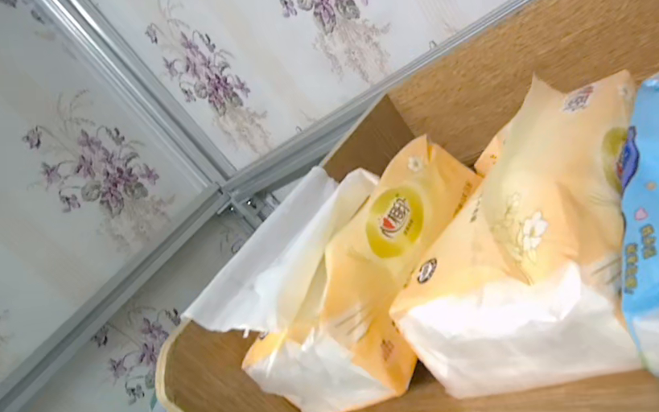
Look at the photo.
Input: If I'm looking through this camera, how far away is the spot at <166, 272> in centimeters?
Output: 78.8 cm
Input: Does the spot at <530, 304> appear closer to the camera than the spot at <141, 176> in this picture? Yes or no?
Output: Yes
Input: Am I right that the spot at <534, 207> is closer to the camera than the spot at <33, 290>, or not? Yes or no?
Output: Yes
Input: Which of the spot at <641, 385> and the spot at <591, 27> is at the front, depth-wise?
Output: The spot at <641, 385>
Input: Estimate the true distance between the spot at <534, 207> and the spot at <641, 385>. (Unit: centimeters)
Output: 6.8 cm
